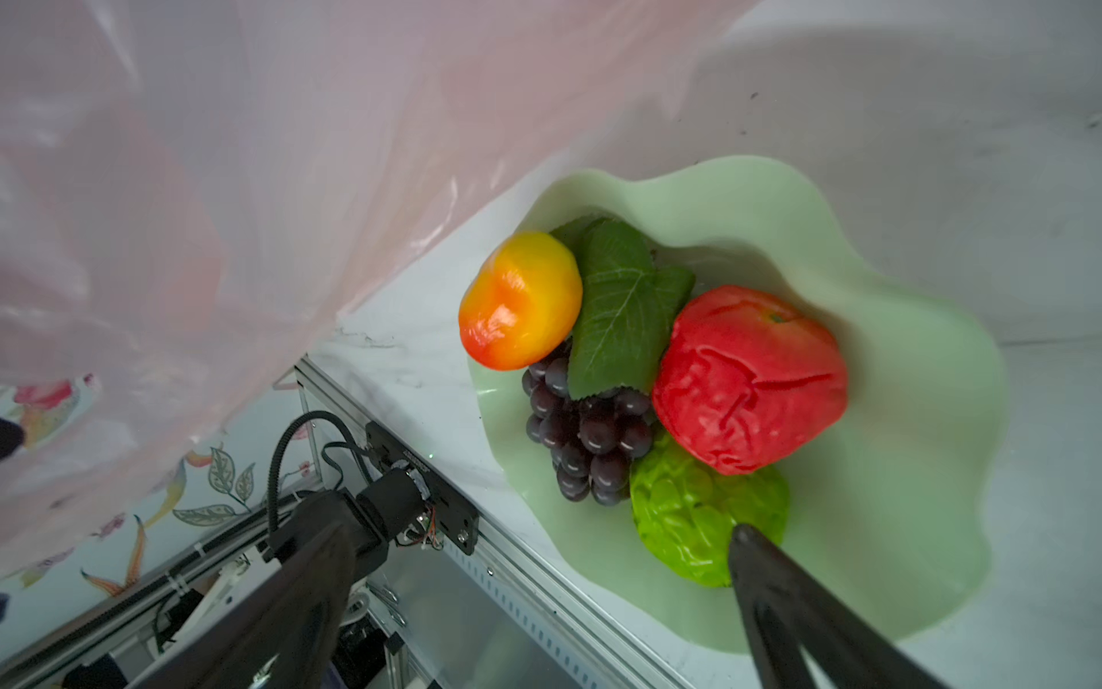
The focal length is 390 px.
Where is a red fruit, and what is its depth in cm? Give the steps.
Position in the image: (751, 376)
Edge pixels: (700, 460), (795, 309)
Size in pixels = sqrt((795 - 700)**2 + (460 - 309)**2) = 178 px
True size ~ 6.8 cm
Depth = focal length * true size / size in pixels = 390 * 6.8 / 178 = 14.9 cm
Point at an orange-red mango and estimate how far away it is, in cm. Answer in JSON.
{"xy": [518, 299], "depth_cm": 15.8}
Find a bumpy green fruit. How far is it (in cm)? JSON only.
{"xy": [686, 513], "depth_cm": 16.8}
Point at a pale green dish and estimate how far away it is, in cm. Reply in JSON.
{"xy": [894, 418], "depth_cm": 13.8}
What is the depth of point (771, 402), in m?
0.140
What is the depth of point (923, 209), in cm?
14.7
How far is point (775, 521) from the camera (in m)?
0.166
